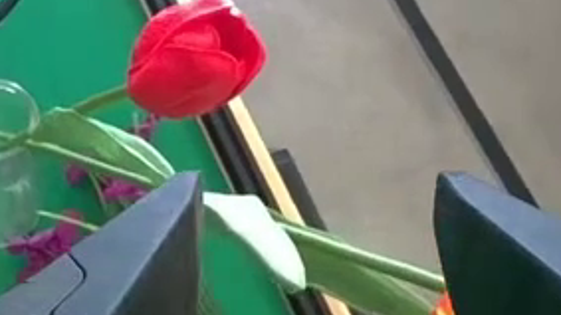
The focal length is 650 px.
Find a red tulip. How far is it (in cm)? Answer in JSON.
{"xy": [199, 58], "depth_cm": 17.7}
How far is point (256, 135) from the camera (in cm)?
54.1
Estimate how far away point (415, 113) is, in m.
1.690
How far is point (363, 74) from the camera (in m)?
1.695
